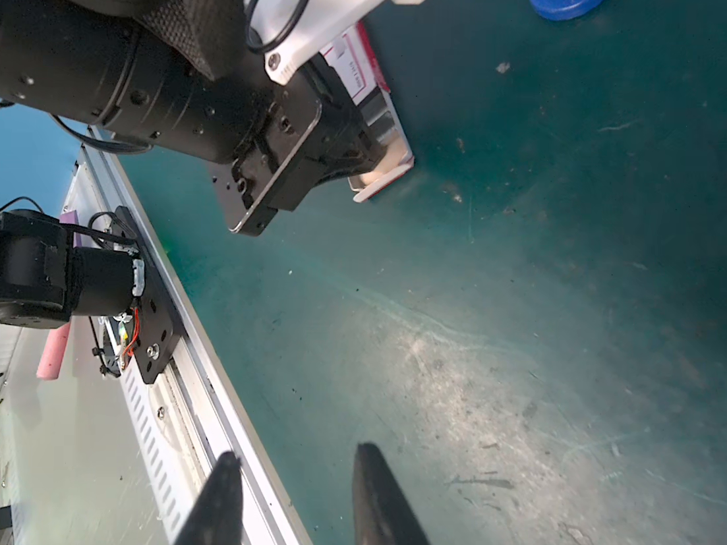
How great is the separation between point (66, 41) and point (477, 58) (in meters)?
0.193

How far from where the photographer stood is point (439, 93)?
24.3cm

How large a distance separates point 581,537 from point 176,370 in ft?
1.013

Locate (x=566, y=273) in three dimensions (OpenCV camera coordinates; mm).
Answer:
(82, -1, 203)

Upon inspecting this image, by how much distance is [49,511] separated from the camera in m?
0.533

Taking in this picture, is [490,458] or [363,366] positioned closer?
[490,458]

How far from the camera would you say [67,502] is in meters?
0.499

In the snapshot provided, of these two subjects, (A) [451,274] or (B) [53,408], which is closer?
(A) [451,274]

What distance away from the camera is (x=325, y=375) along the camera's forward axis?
278 millimetres

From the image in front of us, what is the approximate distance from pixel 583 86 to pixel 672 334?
0.098 m

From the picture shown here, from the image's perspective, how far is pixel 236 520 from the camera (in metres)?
0.088

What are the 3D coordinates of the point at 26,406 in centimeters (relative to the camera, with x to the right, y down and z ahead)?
(-52.1, 19.6, 63.5)

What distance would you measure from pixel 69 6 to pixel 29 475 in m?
0.719

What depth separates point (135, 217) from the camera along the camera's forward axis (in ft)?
1.525

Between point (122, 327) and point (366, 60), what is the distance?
13.75 inches

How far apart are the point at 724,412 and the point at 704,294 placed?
0.118ft

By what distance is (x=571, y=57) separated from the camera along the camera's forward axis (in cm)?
20.6

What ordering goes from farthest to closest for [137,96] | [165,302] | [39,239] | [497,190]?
[165,302] → [39,239] → [497,190] → [137,96]

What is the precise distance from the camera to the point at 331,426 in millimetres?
272

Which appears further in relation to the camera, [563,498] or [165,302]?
[165,302]

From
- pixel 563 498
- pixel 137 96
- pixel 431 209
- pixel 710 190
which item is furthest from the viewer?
pixel 431 209

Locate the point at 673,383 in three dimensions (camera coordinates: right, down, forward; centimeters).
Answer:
(10.5, 3.4, 18.2)

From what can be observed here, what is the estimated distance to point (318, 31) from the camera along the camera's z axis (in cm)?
14.8
